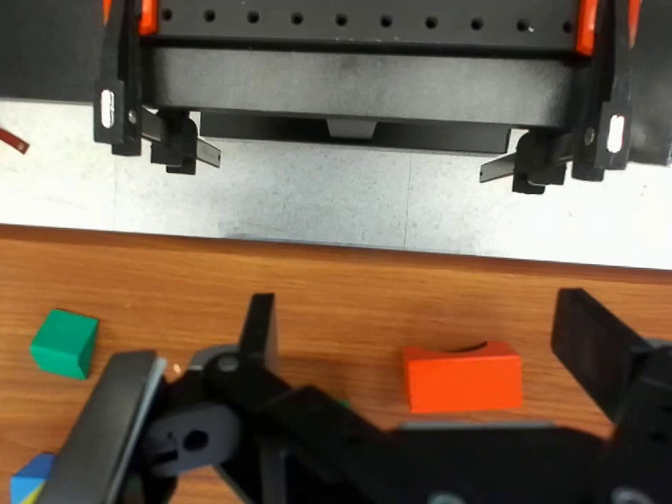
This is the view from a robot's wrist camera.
What's the 3D distance the spot at (543, 302) to the perforated board at pixel (365, 35), in metres?
0.193m
The perforated board at pixel (365, 35) vs the spot at (386, 246), which is nearer the lens?
The perforated board at pixel (365, 35)
Could you tell me how far apart the spot at (458, 287) and the spot at (320, 227) really are, in metres?
0.812m
Would the spot at (458, 287) be farther from the viewpoint than the spot at (320, 227)? True or false?
False
depth from camera for the spot at (648, 418)
Use metres.
0.089m
Do you think the spot at (543, 302) or the spot at (631, 442) is closer to the camera?
The spot at (631, 442)
